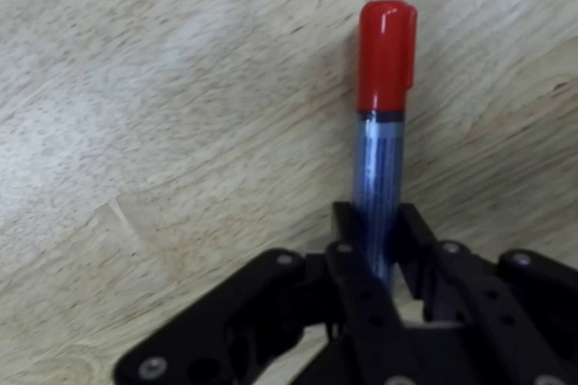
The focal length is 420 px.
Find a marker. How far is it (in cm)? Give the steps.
Position in the image: (388, 15)
Opposite edges: (355, 142), (402, 145)
Size in pixels = sqrt((402 - 355)^2 + (145 - 142)^2) = 47 px
True size: about 1.7 cm
Depth = focal length * true size / size in pixels = 420 * 1.7 / 47 = 15.2 cm
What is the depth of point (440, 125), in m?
0.172
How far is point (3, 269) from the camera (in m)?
0.201
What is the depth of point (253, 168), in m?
0.181
